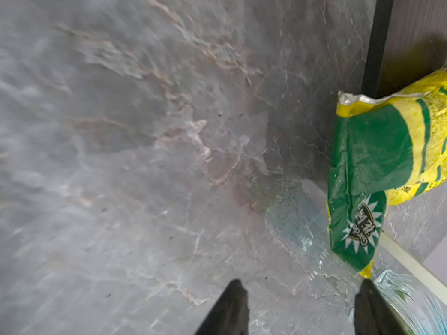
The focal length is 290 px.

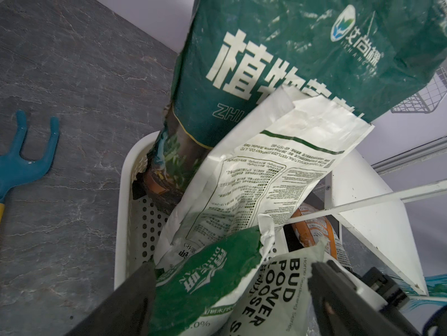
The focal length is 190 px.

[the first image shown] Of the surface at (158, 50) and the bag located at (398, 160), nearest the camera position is the surface at (158, 50).
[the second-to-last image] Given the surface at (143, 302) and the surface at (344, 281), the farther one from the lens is the surface at (344, 281).
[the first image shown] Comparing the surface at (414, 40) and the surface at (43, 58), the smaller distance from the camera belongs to the surface at (43, 58).
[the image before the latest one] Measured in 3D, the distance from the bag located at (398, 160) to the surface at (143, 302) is 0.144 metres.
